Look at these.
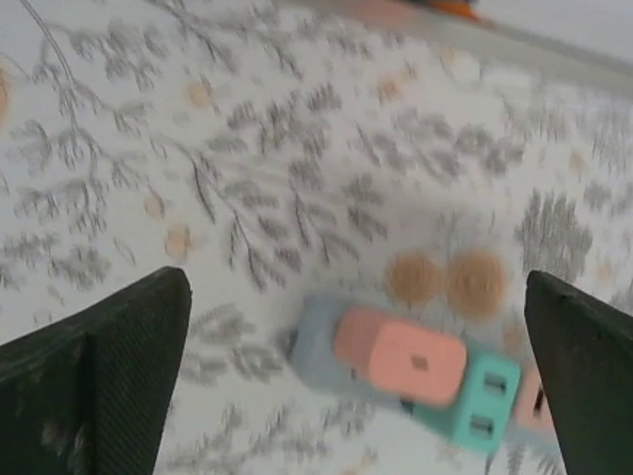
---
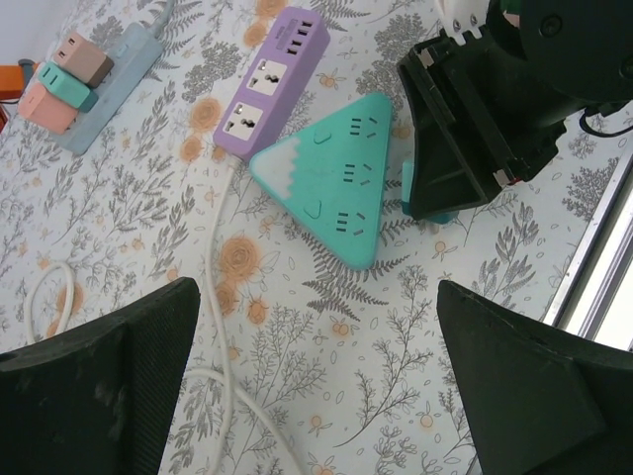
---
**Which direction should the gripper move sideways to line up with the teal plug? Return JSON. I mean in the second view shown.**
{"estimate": "left"}

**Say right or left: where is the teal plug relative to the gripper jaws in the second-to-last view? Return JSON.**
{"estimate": "right"}

